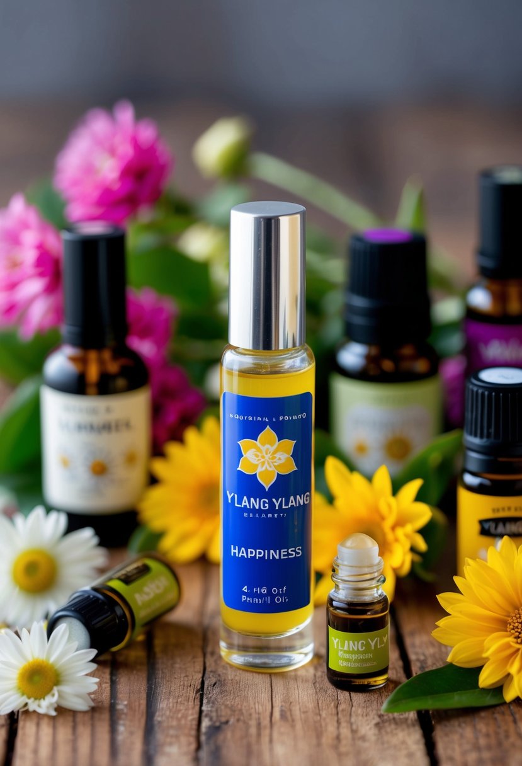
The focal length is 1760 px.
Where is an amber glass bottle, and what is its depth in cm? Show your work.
Location: (96, 393)
Edge pixels: (93, 223), (102, 542)
Apparent size = sqrt((102 - 93)^2 + (542 - 223)^2) = 319 px
Actual size: about 7.8 cm
Distance = focal length * actual size / apparent size = 1760 * 7.8 / 319 = 43.0 cm
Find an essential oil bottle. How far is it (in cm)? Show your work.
Location: (266, 443)
Edge pixels: (266, 202), (266, 669)
Apparent size = 669 - 202 = 467 px
Actual size: about 9.8 cm
Distance = focal length * actual size / apparent size = 1760 * 9.8 / 467 = 36.9 cm
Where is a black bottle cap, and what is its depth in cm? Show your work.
Location: (94, 285)
Edge pixels: (92, 222), (94, 348)
Apparent size = sqrt((94 - 92)^2 + (348 - 222)^2) = 126 px
Actual size: about 3.0 cm
Distance = focal length * actual size / apparent size = 1760 * 3.0 / 126 = 41.9 cm
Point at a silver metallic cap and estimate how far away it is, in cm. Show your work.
Location: (266, 276)
Edge pixels: (265, 349), (268, 202)
Apparent size = sqrt((268 - 265)^2 + (349 - 202)^2) = 147 px
Actual size: about 3.0 cm
Distance = focal length * actual size / apparent size = 1760 * 3.0 / 147 = 35.9 cm
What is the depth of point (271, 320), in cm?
36.2
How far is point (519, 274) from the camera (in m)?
0.441
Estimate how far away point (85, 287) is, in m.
0.420
